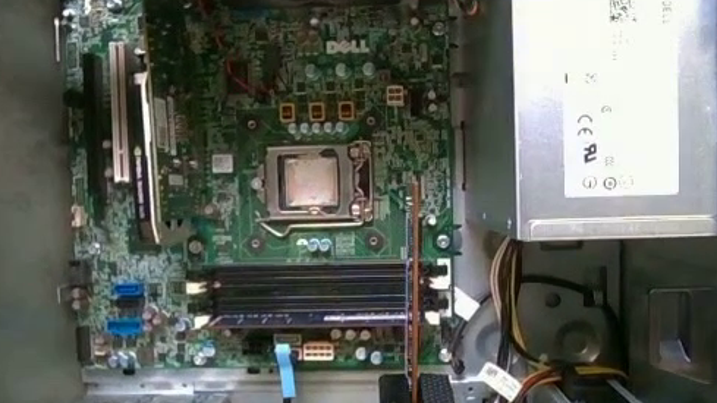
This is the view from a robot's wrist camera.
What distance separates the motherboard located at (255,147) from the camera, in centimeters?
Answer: Approx. 36.6 cm
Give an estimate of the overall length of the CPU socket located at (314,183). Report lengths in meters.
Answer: Approx. 0.070 m
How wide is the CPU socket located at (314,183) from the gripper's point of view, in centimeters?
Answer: Approx. 4.7 cm
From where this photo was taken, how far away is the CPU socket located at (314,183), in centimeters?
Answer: Approx. 36.0 cm
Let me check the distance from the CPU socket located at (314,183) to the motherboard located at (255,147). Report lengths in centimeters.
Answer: Approx. 4.5 cm
